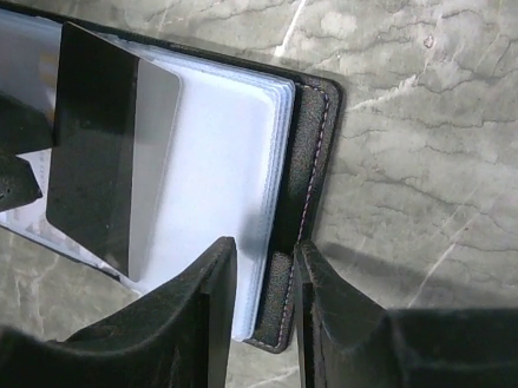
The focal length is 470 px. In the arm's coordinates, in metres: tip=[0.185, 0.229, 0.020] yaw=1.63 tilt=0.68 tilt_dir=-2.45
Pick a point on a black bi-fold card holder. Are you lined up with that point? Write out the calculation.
Black bi-fold card holder: at (183, 143)
Going straight down, the gripper lands at: (274, 243)
Offset right in the image ≈ -0.032 m
Offset up in the image ≈ 0.030 m
Image right, in the arm's axes = (cos(yaw), sin(yaw)) = (cos(1.63), sin(1.63)) = (-0.059, 0.998)
Image up, in the arm's axes = (-sin(yaw), cos(yaw)) = (-0.998, -0.059)
Move = offset right · image right + offset up · image up = -0.032 · (-0.059, 0.998) + 0.030 · (-0.998, -0.059) = (-0.028, -0.034) m
New position = tip + move = (0.185, 0.229) + (-0.028, -0.034) = (0.157, 0.195) m
Distance to move = √((-0.028)² + (-0.034)²) = 0.044 m
Lined up (within 0.02 m)? 0.044 ≥ 0.02, so no
